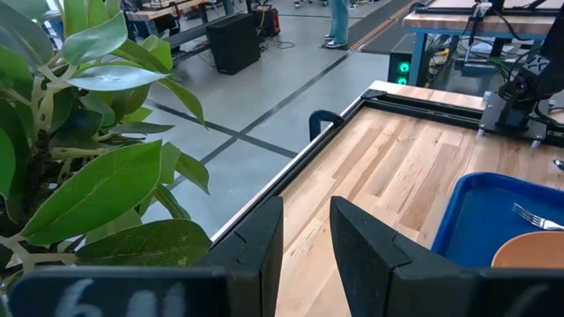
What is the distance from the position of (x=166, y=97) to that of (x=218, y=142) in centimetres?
143.0

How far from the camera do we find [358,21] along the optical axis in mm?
5110

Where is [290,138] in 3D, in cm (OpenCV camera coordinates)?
(5.5, -18.8, 242.8)

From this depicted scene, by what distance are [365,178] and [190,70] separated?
411.0 cm

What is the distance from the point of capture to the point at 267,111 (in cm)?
288.7

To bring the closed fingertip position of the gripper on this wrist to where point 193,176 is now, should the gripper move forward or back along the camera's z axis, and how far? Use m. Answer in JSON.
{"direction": "forward", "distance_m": 0.079}

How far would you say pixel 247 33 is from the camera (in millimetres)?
3876

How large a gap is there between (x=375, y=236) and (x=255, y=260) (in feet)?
0.106

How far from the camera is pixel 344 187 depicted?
619mm

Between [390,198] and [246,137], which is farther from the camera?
[246,137]

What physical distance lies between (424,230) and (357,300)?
0.495 m

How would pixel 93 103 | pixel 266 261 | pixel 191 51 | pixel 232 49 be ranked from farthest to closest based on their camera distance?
pixel 191 51 > pixel 232 49 > pixel 93 103 > pixel 266 261

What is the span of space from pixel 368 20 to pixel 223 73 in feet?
9.634

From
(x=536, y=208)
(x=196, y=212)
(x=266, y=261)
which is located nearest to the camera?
(x=266, y=261)

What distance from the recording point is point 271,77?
3551mm

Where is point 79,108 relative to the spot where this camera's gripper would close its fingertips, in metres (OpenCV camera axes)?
(-0.103, -0.043, 0.019)

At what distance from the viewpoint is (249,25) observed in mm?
3889

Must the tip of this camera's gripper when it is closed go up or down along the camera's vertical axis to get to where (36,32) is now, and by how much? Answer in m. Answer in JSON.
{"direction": "up", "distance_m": 0.064}

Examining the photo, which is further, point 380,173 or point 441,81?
point 441,81

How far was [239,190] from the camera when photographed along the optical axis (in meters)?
1.994

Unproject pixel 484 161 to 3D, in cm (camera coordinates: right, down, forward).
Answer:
(44.4, 0.2, 62.6)

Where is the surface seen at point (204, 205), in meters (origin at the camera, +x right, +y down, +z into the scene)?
(-0.535, 0.303, 1.931)

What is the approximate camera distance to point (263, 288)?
0.202ft

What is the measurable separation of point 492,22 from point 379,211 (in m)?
1.432

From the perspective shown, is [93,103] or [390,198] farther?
[390,198]

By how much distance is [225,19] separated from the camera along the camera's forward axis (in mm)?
3786

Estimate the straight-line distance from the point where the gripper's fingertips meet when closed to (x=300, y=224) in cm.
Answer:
45.7
